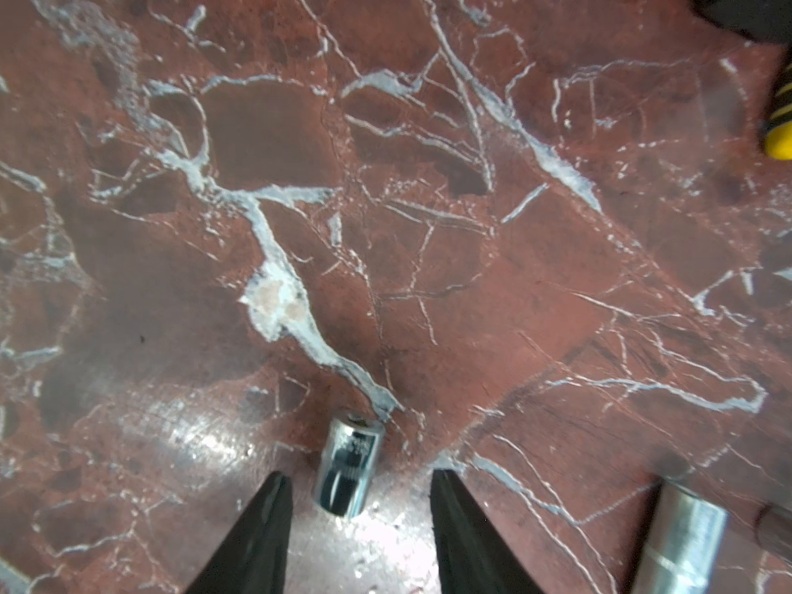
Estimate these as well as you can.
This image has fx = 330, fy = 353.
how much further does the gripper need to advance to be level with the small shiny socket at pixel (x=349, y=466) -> 0.7 centimetres
